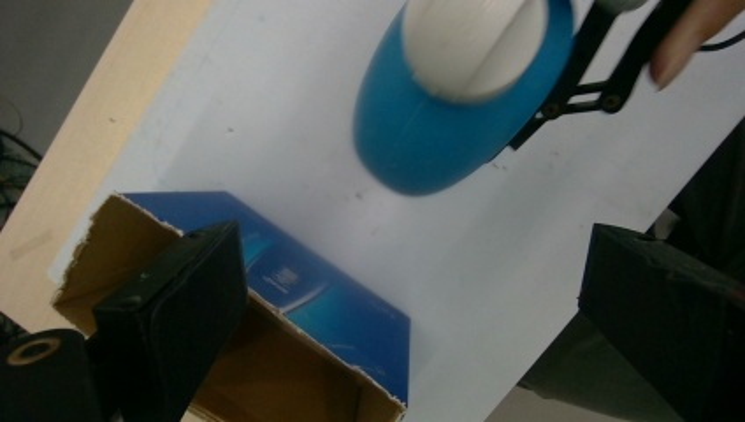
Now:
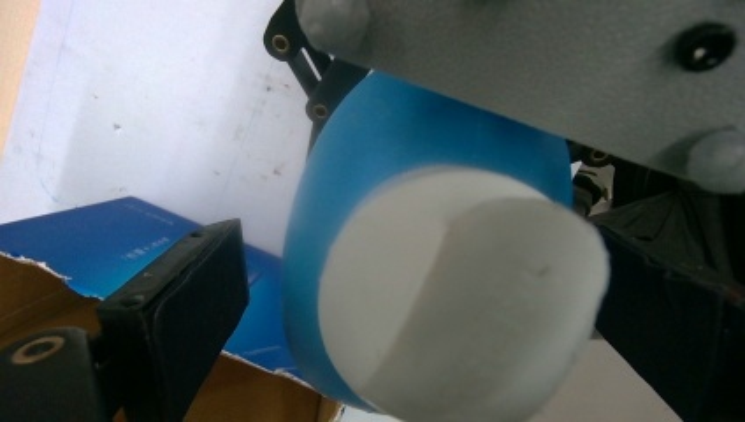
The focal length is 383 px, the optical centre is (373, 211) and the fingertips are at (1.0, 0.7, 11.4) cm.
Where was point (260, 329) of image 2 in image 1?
[339, 329]
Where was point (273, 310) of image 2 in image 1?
[345, 316]
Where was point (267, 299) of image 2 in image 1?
[341, 309]
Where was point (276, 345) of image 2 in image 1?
[352, 345]
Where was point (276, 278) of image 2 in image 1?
[348, 295]
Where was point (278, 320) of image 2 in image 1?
[353, 327]
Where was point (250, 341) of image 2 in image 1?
[332, 336]
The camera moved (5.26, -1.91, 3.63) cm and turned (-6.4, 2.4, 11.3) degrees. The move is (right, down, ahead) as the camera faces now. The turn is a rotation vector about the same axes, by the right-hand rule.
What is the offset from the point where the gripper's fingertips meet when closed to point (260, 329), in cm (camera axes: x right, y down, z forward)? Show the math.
Same point in image 1: (339, 329)
Lens distortion: small
Without the rotation = (339, 329) rotated by (6.4, -2.4, -11.3) degrees = (343, 290)
Parallax in x = 343 - 260 = 83 px
Pixels from centre = 343 - 373 = -30 px
Depth = (focal length · move right - pixels from centre · move ahead) / parallax = (383 · 5.26 - (-30) · 3.63) / 83 = (2014.58 - (-108.9)) / 83 = 2123.48 / 83 = 25.6 cm
Right of the camera = (x - centre x) · depth / focal length = (260 - 373) · 25.6 / 383 = -7.6 cm
Down from the camera = (y - centre y) · depth / focal length = (329 - 211) · 25.6 / 383 = 7.9 cm
Offset = (right, down, depth) - fingertips = (-7.6, 7.9, 25.6) - (1.0, 0.7, 11.4) = (-8.6, 7.2, 14.2) cm
Would closing now pinch that exact spot? no
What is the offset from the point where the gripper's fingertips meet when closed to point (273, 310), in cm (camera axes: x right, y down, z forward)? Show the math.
Same point in image 1: (345, 316)
Lens distortion: small
Without the rotation = (345, 316) rotated by (6.4, -2.4, -11.3) degrees = (346, 277)
Parallax in x = 346 - 273 = 73 px
Pixels from centre = 346 - 373 = -27 px
Depth = (focal length · move right - pixels from centre · move ahead) / parallax = (383 · 5.26 - (-27) · 3.63) / 73 = (2014.58 - (-98.01)) / 73 = 2112.59 / 73 = 28.9 cm
Right of the camera = (x - centre x) · depth / focal length = (273 - 373) · 28.9 / 383 = -7.5 cm
Down from the camera = (y - centre y) · depth / focal length = (310 - 211) · 28.9 / 383 = 7.5 cm
Offset = (right, down, depth) - fingertips = (-7.5, 7.5, 28.9) - (1.0, 0.7, 11.4) = (-8.5, 6.8, 17.5) cm
Would closing now pinch that exact spot? no
